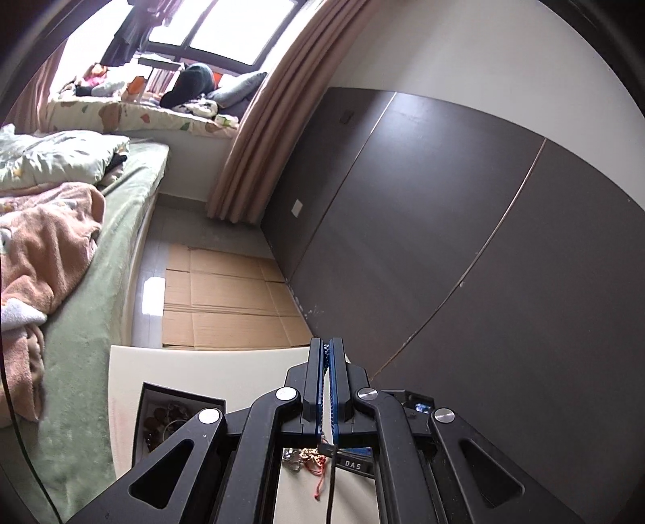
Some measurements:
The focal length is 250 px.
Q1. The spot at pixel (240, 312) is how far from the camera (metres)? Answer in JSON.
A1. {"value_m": 1.05}

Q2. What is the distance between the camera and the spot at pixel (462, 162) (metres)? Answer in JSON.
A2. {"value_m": 0.64}

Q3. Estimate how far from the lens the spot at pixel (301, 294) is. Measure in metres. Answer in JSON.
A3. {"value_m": 1.27}

